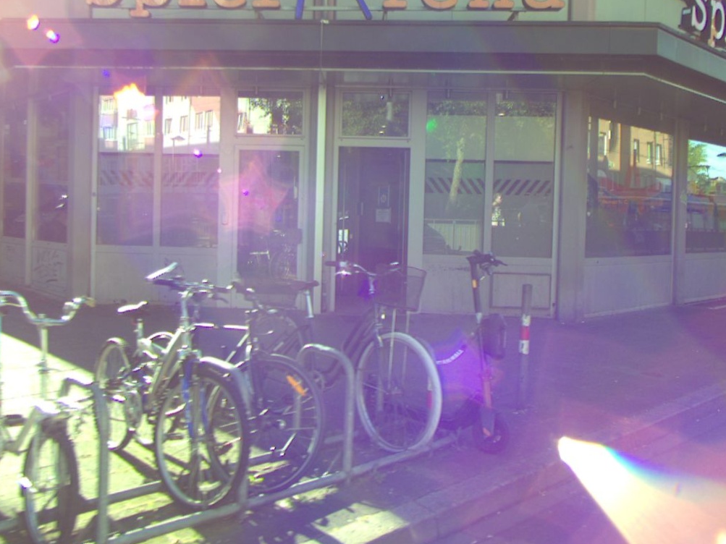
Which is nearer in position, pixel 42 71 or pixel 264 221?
pixel 42 71

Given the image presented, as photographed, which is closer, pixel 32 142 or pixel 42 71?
pixel 42 71

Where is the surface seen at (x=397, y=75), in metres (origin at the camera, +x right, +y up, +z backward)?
(0.43, 2.49, -9.37)

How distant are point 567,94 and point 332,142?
3128 mm

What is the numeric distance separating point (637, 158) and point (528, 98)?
77.5 inches

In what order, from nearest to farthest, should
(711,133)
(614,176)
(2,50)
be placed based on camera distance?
(2,50) → (614,176) → (711,133)

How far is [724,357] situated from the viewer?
25.6ft

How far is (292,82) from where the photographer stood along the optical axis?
9466 mm

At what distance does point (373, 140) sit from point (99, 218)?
394 cm

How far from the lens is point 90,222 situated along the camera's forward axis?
9570mm

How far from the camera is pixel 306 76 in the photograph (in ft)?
30.4

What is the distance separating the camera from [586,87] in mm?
9597

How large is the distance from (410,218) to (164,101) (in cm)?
429

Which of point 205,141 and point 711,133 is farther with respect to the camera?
point 711,133

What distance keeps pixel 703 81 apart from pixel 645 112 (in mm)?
1980

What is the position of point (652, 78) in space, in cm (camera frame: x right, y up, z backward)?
(353, 230, -909)

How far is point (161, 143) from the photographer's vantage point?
954 centimetres

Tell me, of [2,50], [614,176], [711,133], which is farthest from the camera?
[711,133]

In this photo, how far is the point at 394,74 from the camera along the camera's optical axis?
9182 mm

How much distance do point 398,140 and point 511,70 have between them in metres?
1.70

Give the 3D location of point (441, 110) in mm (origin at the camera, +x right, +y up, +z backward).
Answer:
(1026, 2086, -9637)

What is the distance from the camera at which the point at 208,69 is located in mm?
8684

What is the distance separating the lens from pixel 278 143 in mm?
9608
